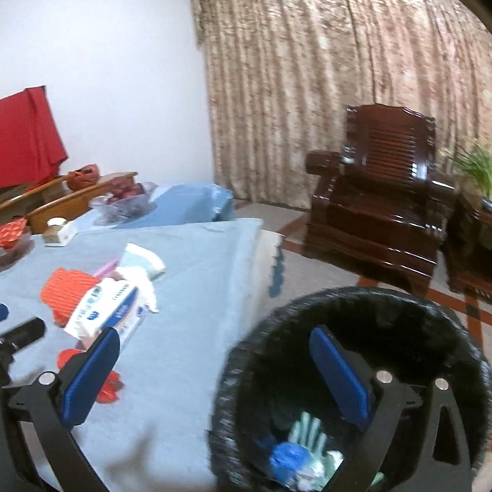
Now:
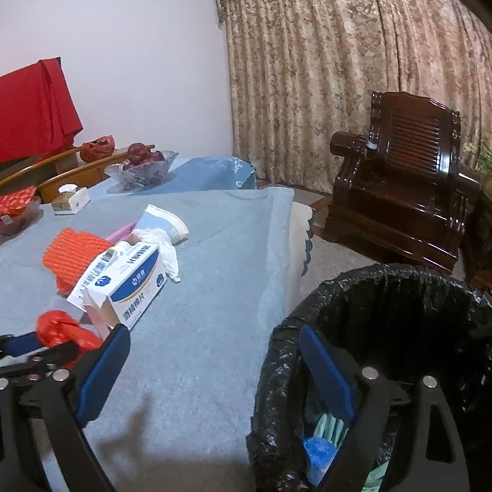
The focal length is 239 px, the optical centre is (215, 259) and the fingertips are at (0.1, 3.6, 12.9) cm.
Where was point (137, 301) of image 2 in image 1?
[121, 330]
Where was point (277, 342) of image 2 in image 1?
[231, 361]
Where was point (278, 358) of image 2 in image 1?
[229, 374]
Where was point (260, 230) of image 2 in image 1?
[227, 262]
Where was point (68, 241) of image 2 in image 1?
[61, 280]
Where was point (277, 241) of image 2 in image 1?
[239, 273]
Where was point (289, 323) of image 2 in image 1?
[240, 345]
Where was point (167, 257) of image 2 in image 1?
[145, 292]
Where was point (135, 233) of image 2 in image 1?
[118, 270]
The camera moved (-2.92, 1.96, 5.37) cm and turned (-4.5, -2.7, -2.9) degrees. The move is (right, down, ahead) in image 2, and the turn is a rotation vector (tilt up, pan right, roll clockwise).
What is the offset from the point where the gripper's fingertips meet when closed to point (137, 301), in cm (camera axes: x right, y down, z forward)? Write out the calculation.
Match in image 1: (121, 330)
Lens distortion: too large to triangulate
Estimated depth ≈ 25.0 cm
Right of the camera ≈ -8.6 cm
Down from the camera ≈ 4.6 cm
From the fingertips = (right, down, depth) − fingertips = (-8.6, 4.6, 25.0) − (0.1, 3.6, 12.9) = (-8.7, 1.0, 12.1) cm
Would closing now pinch that exact spot? no
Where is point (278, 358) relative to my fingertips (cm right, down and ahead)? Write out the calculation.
Match in image 1: (229, 374)
Lens distortion: too large to triangulate
Estimated depth ≈ 16.8 cm
Right of the camera ≈ 4.9 cm
Down from the camera ≈ 7.6 cm
From the fingertips = (right, down, depth) − fingertips = (4.9, 7.6, 16.8) − (0.1, 3.6, 12.9) = (4.8, 4.0, 3.9) cm
Would closing now pinch that exact spot? no
